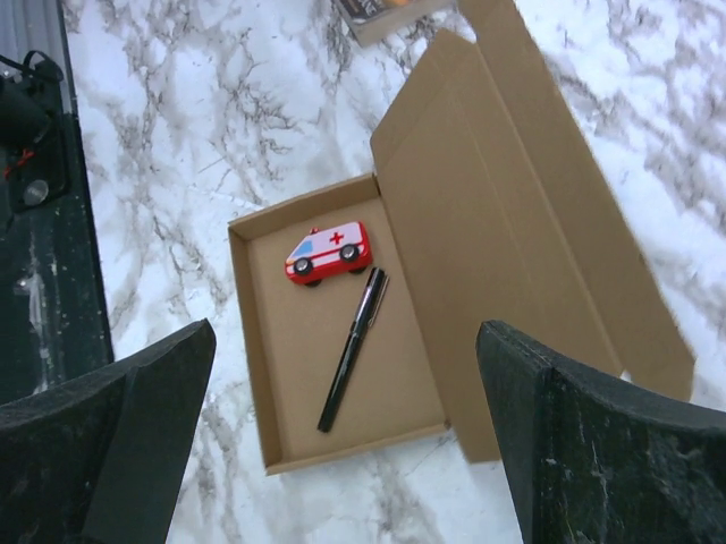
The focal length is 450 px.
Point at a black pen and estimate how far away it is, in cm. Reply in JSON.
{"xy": [377, 283], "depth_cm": 35.1}
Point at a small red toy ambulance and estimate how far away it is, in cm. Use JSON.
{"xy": [338, 249], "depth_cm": 35.6}
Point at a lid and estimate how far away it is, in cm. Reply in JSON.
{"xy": [513, 235], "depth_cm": 23.1}
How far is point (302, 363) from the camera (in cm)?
35.5
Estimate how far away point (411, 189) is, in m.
0.31
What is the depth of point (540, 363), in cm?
10.2
